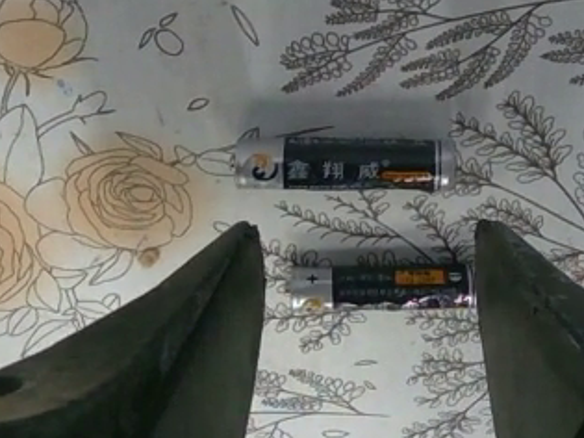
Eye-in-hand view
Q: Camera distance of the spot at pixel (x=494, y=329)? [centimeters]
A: 12.6 centimeters
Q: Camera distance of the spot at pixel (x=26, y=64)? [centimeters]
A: 15.2 centimeters
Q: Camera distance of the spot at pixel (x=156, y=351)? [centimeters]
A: 8.9 centimeters
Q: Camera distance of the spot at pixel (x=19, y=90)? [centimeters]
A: 15.5 centimeters
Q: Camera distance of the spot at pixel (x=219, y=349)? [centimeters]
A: 11.1 centimeters
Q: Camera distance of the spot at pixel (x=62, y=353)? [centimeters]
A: 9.2 centimeters
